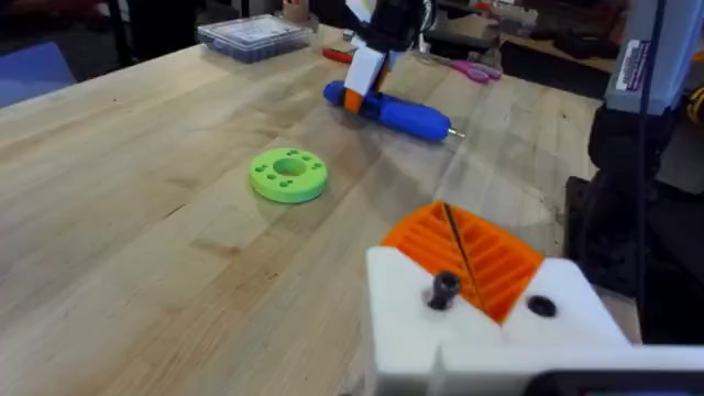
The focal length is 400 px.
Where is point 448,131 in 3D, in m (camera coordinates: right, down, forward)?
(0.144, -0.102, 0.581)

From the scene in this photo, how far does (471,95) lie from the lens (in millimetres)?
776

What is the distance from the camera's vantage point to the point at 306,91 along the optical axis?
0.681 m

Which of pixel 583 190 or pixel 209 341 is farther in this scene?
pixel 583 190

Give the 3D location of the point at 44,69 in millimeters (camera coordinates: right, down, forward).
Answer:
(-1046, -454, 1376)

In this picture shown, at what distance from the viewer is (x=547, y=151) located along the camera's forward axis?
2.069 ft

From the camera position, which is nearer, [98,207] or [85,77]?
[98,207]

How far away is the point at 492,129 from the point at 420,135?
0.155 m

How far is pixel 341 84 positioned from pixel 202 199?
30.5 cm

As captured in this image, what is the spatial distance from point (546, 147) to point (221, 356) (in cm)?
56.9

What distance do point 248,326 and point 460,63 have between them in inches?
30.80

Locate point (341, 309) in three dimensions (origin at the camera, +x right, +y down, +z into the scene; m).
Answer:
(-0.006, 0.092, 0.342)

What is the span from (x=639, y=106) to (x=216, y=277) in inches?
16.25

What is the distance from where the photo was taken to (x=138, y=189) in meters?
0.427

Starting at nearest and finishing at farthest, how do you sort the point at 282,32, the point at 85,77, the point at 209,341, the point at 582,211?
1. the point at 209,341
2. the point at 582,211
3. the point at 282,32
4. the point at 85,77

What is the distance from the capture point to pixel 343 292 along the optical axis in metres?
0.356

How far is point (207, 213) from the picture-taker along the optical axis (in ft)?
1.352

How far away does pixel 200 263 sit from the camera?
1.182ft

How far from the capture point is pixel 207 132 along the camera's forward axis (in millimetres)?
536

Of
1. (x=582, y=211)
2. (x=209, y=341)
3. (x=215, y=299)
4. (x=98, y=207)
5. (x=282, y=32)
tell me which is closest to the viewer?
(x=209, y=341)

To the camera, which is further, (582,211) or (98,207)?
(582,211)

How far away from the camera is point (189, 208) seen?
0.415 metres

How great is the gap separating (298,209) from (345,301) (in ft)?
0.427
